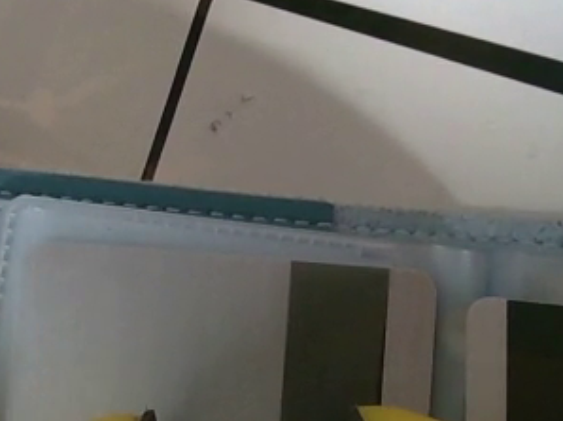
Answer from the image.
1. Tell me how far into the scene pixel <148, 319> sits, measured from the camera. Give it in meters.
Approximately 0.101m
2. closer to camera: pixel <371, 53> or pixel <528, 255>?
Pixel <528, 255>
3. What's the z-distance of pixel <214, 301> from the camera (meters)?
Approximately 0.100m
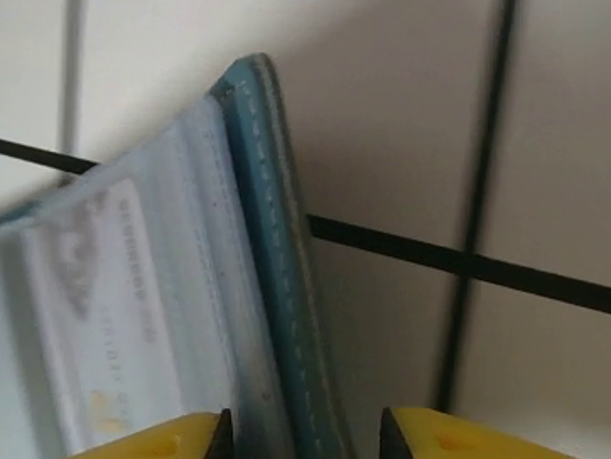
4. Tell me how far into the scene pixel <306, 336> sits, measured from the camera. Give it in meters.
Approximately 0.097m
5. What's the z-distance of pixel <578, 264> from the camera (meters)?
Approximately 0.102m
